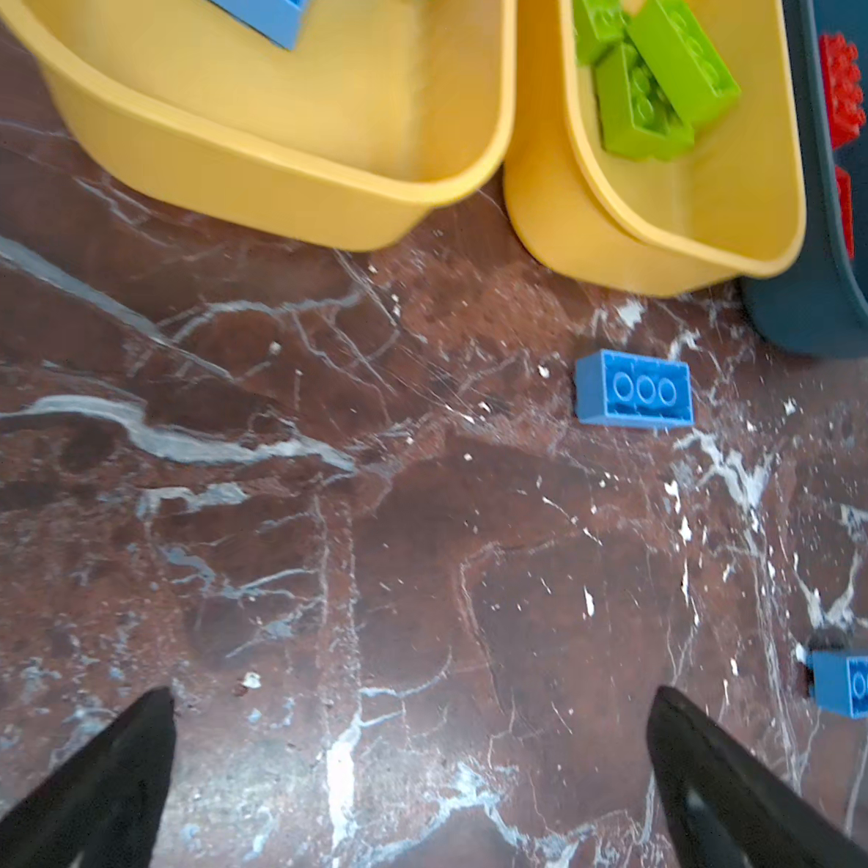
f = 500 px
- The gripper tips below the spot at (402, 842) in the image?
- no
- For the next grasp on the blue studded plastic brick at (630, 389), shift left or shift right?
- right
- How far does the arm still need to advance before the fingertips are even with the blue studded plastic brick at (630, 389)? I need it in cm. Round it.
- 17 cm
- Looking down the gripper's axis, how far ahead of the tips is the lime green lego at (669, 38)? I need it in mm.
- 263 mm
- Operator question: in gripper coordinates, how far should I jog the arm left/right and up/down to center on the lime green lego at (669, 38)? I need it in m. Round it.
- right 0.14 m and up 0.15 m
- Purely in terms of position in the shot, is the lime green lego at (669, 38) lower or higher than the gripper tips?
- higher
